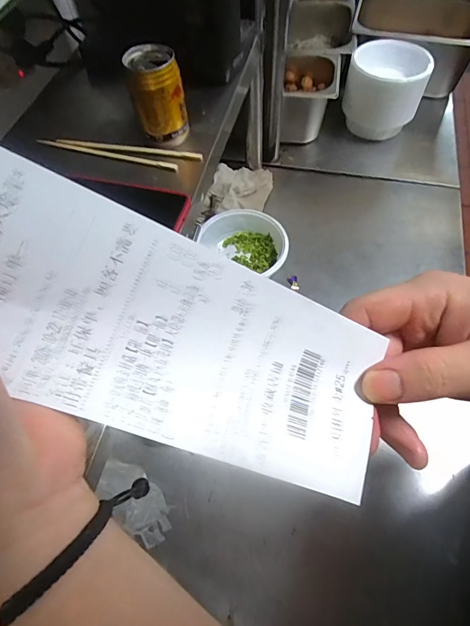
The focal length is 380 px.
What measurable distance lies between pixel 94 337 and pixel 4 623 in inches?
3.24

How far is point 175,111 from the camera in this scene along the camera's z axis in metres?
0.47

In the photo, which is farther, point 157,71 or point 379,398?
point 157,71

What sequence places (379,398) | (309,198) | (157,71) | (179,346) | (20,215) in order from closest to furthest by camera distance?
(20,215) < (179,346) < (379,398) < (157,71) < (309,198)

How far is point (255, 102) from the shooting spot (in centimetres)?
72.9

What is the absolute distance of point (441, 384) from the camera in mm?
169

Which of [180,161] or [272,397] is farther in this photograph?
[180,161]

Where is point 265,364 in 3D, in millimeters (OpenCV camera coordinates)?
(13, 22, 165)

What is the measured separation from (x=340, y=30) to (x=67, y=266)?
1.25 metres

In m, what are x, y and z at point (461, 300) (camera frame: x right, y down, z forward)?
(0.105, -0.006, 0.179)

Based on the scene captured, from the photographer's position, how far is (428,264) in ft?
2.36

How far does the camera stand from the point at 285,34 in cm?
71.0

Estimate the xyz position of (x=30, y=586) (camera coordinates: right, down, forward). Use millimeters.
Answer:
(-49, 65, 92)

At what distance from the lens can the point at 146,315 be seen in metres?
0.15

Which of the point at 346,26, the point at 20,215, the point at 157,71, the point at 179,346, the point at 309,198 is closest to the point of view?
the point at 20,215

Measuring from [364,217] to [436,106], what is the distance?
1.603 feet

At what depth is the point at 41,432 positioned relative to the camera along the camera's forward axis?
0.374ft

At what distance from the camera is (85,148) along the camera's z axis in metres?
0.50

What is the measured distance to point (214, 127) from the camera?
518mm

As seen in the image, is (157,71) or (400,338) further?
(157,71)

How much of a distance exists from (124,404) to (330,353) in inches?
3.66

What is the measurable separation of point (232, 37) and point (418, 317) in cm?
51.8

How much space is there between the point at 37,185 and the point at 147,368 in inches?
2.92
